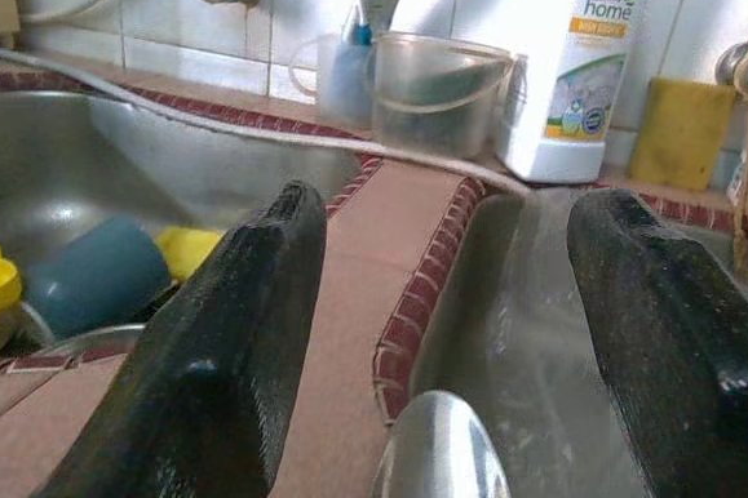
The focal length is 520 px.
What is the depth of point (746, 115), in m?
0.43
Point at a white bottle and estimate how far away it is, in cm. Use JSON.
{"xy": [553, 127], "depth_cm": 40.3}
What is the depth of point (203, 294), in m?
0.07
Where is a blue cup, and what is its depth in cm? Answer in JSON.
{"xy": [109, 272], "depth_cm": 40.9}
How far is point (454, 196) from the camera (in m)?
0.38
